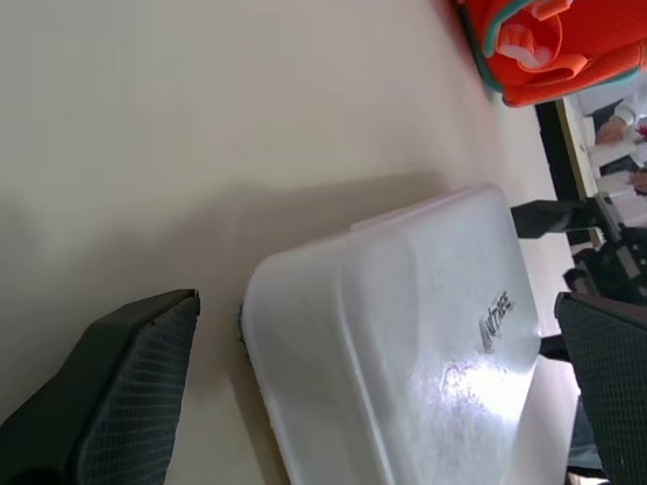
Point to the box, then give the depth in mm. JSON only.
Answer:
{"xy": [409, 384], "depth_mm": 97}

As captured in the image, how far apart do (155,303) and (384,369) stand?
0.129 feet

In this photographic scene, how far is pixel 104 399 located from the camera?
0.063m

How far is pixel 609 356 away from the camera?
8.2 cm

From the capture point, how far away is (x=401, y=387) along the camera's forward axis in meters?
0.094

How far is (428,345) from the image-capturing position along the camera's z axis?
11.1 centimetres

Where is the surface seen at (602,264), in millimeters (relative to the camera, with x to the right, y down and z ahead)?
(145, 12, 272)

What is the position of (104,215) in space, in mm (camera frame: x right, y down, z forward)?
(-38, -5, 95)

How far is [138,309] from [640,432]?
75 millimetres

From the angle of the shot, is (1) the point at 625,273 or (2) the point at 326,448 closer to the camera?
(2) the point at 326,448

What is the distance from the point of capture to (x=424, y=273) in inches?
4.67

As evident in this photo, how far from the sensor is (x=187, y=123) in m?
0.114

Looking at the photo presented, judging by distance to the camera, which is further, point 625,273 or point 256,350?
point 625,273

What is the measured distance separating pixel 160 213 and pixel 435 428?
6.8 centimetres

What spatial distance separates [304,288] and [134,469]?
0.040 metres

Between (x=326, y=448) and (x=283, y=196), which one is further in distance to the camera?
(x=283, y=196)

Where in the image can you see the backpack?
(589, 15)

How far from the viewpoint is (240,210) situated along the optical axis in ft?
0.405

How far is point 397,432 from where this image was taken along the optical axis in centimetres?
9.1
